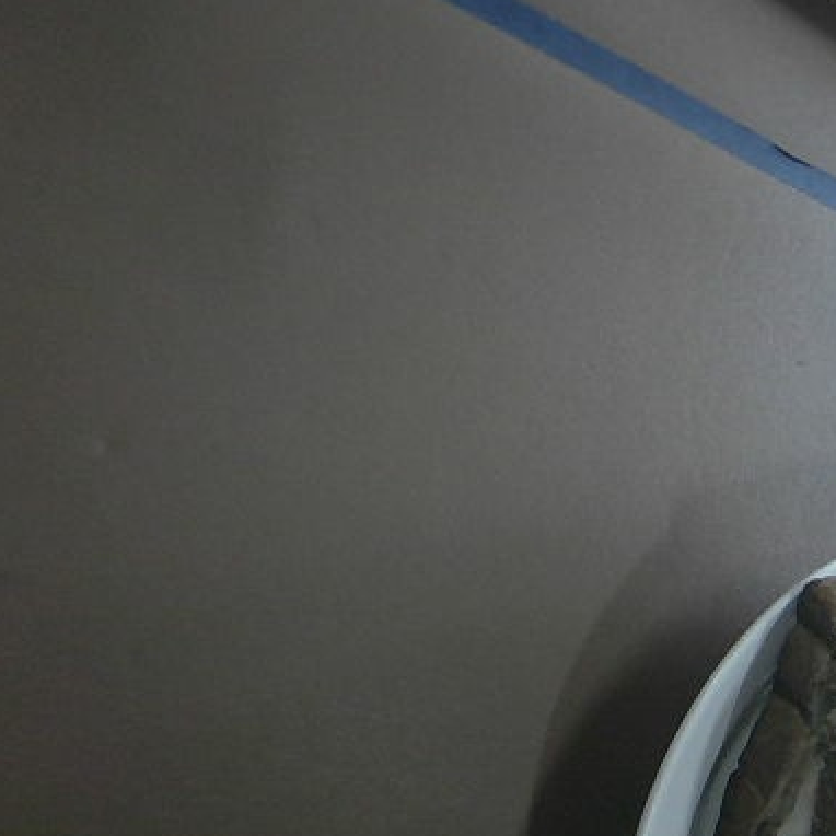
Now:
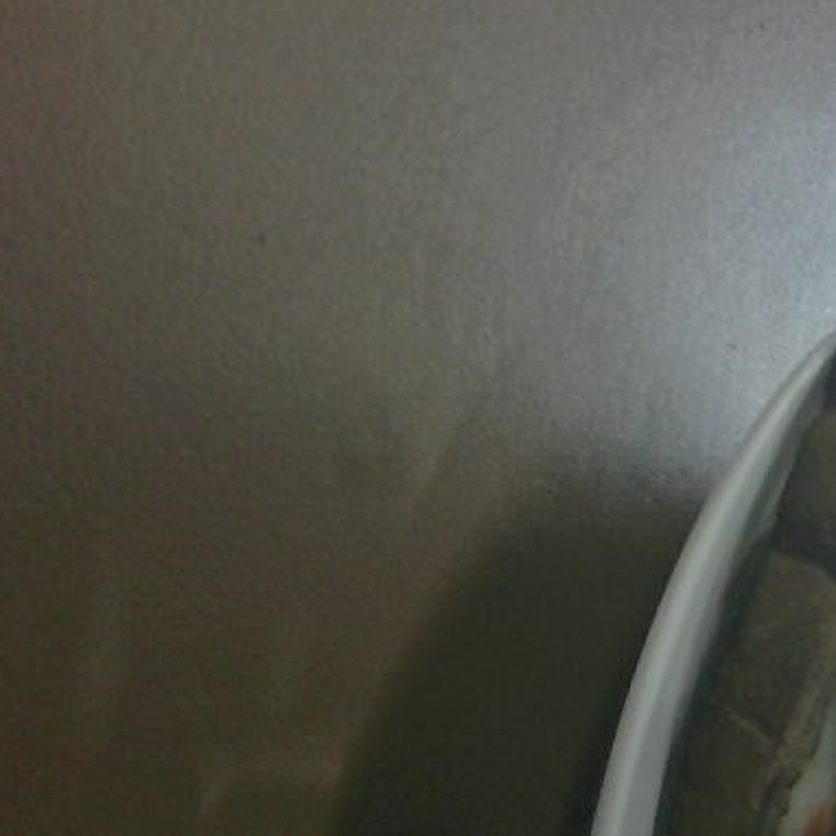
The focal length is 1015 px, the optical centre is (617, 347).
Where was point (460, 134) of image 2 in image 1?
[590, 484]
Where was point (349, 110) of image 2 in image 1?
[532, 489]
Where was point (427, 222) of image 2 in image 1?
[572, 530]
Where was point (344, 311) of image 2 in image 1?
[530, 580]
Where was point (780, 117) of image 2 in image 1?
[814, 412]
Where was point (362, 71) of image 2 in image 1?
[539, 469]
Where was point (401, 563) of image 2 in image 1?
[559, 693]
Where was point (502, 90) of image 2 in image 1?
[614, 456]
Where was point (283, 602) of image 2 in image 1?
[501, 712]
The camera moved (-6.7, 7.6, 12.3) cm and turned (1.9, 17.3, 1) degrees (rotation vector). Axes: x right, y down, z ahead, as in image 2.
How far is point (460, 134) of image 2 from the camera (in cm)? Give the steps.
In image 1: (590, 484)
Lens distortion: small
With the camera's turn undone = (590, 484) rotated by (-1.9, -17.3, -1) degrees = (273, 531)
Parallax in y = 531 - 134 = 397 px
Pixels from centre = 531 - 347 = 184 px
Depth = (focal length * move down - pixels from centre * move ahead) / parallax = (1015 * 7.6 - 184 * 12.3) / 397 = (7714 - 2263.2) / 397 = 5450.8 / 397 = 13.7 cm
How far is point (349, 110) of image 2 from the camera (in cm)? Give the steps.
In image 1: (532, 489)
Lens distortion: small
With the camera's turn undone = (532, 489) rotated by (-1.9, -17.3, -1) degrees = (207, 540)
Parallax in y = 540 - 110 = 430 px
Pixels from centre = 540 - 347 = 193 px
Depth = (focal length * move down - pixels from centre * move ahead) / parallax = (1015 * 7.6 - 193 * 12.3) / 430 = (7714 - 2373.9) / 430 = 5340.1 / 430 = 12.4 cm
